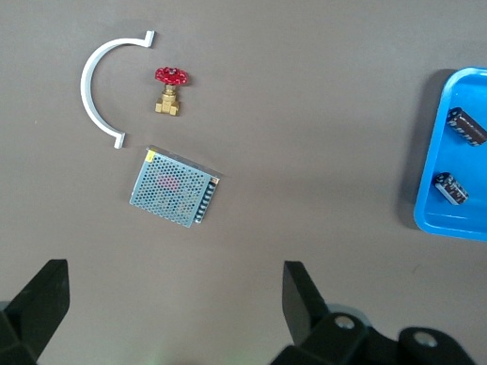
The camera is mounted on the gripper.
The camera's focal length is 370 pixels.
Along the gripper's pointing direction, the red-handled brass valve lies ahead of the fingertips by 41 cm.
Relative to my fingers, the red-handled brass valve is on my left.
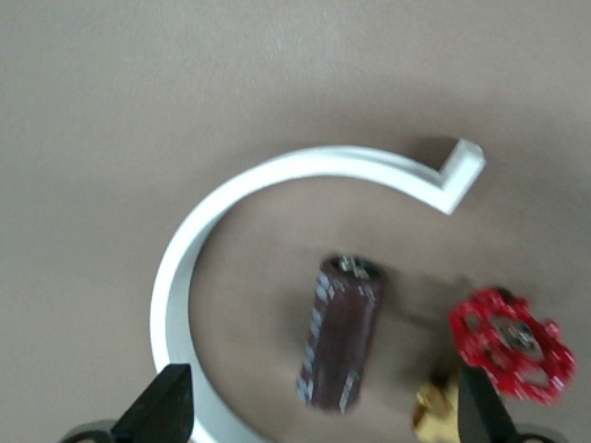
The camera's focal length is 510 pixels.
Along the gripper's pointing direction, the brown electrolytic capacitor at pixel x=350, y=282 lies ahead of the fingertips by 5 cm.
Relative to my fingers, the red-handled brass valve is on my right.
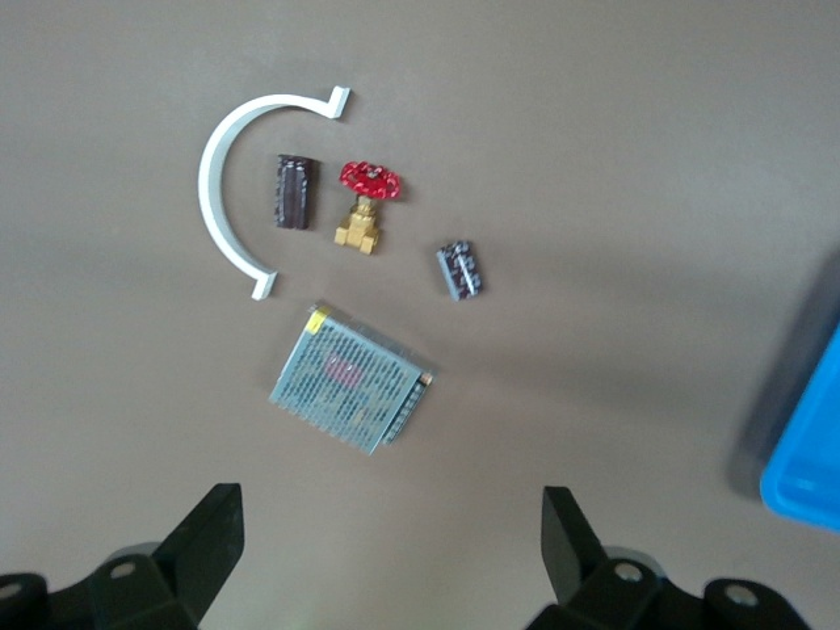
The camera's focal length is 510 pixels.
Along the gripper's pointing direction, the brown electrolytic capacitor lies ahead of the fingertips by 28 cm.
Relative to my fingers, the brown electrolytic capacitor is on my left.
